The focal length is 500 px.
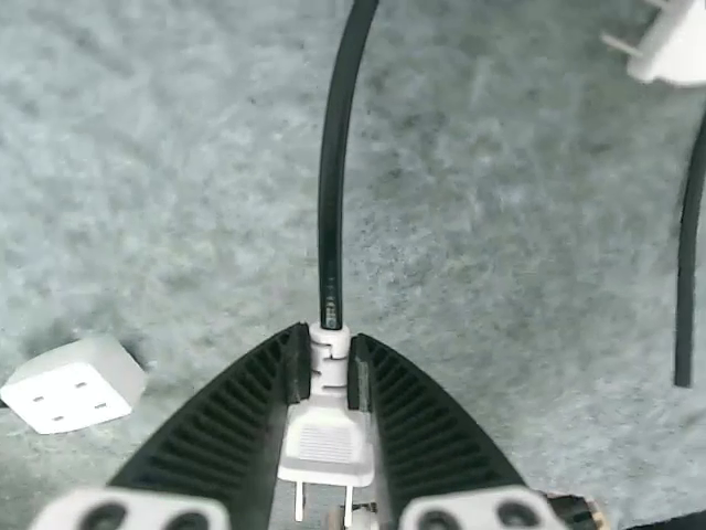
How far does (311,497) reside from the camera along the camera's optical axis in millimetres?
246

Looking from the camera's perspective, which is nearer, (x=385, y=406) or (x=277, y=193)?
(x=385, y=406)

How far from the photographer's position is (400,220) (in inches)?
6.96

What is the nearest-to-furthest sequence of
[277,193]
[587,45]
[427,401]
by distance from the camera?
[427,401] → [587,45] → [277,193]

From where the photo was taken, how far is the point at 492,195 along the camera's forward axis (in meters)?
0.172

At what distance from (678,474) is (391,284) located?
0.169 meters

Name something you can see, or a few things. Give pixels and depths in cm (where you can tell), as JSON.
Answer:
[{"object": "white socket block", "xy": [73, 383], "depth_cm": 18.9}, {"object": "grey carpet", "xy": [496, 220], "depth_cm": 17.6}, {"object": "two-prong plug", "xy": [322, 437]}]

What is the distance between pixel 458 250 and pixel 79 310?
0.493 feet

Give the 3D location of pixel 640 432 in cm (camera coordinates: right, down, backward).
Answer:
(12.2, 7.4, -22.0)

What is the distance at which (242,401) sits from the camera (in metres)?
0.102

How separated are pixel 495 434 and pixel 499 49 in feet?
0.525

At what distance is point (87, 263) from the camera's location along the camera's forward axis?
0.617 feet

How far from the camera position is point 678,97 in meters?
0.155

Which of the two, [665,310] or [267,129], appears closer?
[267,129]

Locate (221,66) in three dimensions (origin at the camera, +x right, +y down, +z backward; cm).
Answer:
(-4.4, -6.1, -15.4)

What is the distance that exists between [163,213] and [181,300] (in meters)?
0.037

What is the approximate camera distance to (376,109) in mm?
159

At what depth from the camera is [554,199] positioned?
171 millimetres
